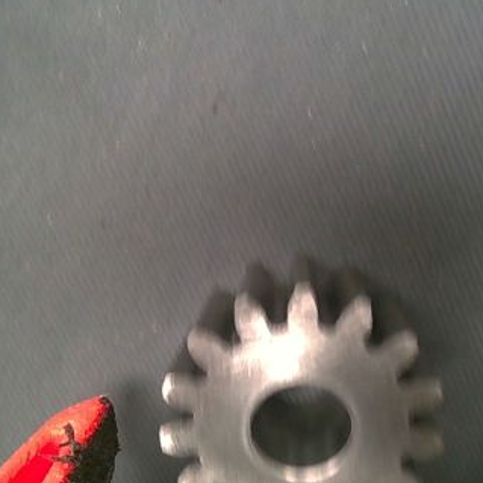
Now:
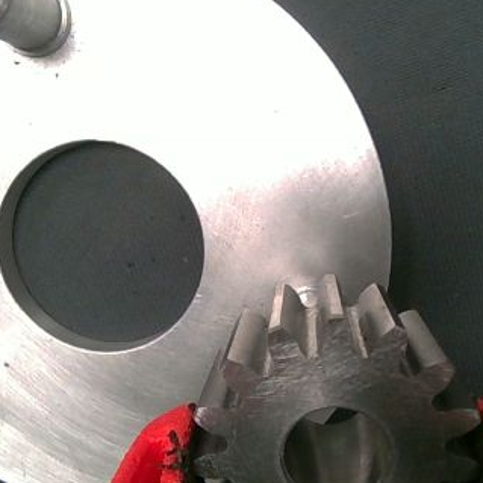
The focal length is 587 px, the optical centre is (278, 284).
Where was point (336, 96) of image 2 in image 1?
out of view
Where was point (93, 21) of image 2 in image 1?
out of view
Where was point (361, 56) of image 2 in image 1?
out of view
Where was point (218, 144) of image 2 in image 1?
out of view
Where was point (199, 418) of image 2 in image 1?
on the gripper
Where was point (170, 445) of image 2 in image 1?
on the gripper
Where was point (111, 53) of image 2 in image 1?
out of view
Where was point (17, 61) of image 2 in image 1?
out of view
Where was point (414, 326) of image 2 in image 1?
on the gripper
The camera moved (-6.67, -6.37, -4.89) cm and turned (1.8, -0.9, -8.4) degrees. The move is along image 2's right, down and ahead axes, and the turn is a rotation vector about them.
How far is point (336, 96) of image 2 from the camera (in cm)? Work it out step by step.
Match in image 1: out of view, so can't triangulate
Depth ≈ 13.0 cm
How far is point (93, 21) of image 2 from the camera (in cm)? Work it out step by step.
Match in image 1: out of view, so can't triangulate
Depth ≈ 12.9 cm
